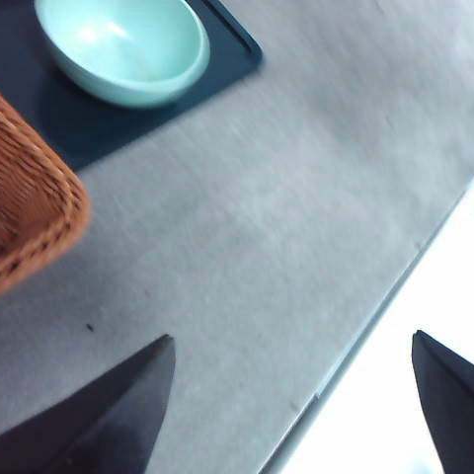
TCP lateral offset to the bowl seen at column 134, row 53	left 5.6 inches
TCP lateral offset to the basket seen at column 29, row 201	left 6.6 inches
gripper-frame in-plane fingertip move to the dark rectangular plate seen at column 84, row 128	left 6.5 inches; up 1.1 inches
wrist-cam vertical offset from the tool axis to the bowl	up 3.3 inches
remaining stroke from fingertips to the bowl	12.8 inches
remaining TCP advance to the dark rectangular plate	10.0 inches
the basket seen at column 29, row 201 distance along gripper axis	6.6 inches
